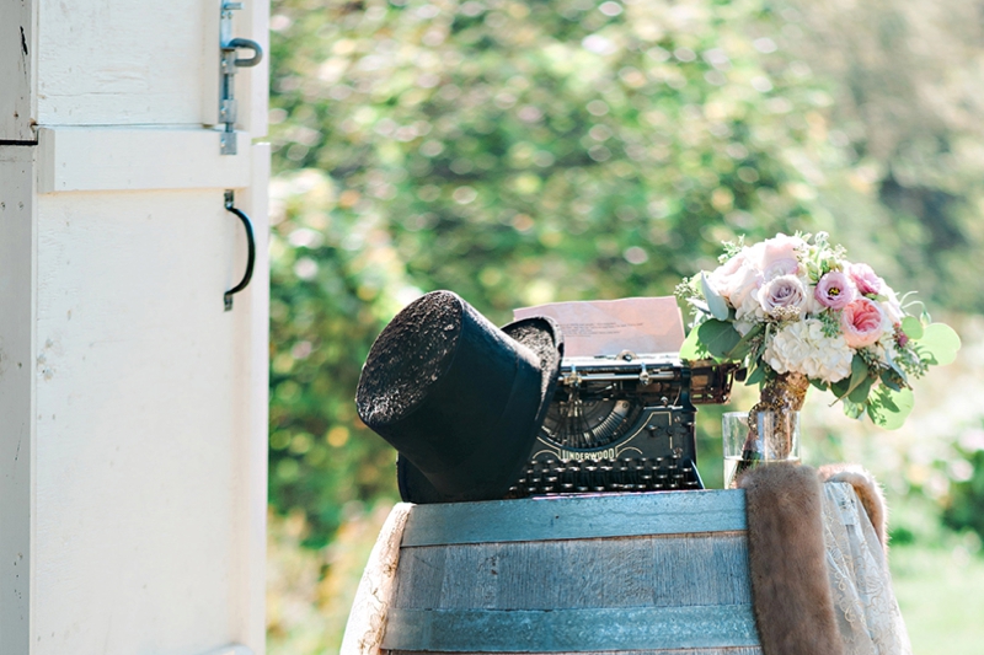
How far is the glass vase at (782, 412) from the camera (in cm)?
653.1
